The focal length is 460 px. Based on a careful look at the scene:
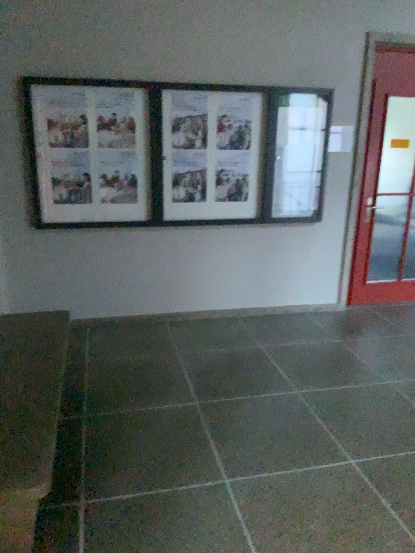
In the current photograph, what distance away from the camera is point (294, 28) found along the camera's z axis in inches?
147

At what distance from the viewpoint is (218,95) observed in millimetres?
3756

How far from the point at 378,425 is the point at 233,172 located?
7.52 feet

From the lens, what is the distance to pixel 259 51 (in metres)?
3.74

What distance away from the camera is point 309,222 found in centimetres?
426

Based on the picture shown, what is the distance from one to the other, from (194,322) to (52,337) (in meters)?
1.66

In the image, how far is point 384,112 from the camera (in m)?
4.17

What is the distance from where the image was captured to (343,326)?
414cm

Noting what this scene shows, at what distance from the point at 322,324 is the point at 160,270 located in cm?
154

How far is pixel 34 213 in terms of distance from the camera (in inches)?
145

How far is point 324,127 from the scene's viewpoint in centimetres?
404

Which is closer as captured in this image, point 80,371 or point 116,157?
point 80,371

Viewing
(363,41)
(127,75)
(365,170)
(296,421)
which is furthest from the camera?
(365,170)

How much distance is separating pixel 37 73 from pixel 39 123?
350 mm

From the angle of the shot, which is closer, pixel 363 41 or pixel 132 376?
pixel 132 376

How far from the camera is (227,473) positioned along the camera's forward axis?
7.50ft

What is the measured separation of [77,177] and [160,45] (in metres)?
1.20

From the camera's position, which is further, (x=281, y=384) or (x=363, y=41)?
(x=363, y=41)

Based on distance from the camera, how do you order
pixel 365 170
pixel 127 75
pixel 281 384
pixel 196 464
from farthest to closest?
pixel 365 170 → pixel 127 75 → pixel 281 384 → pixel 196 464

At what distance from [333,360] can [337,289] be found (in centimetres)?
118

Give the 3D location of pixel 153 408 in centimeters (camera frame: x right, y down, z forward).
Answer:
(-32, 84, 282)

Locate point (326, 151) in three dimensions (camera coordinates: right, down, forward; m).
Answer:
(1.06, -1.06, 4.11)

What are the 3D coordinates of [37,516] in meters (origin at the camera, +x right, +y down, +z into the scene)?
(-0.71, 1.02, 1.92)
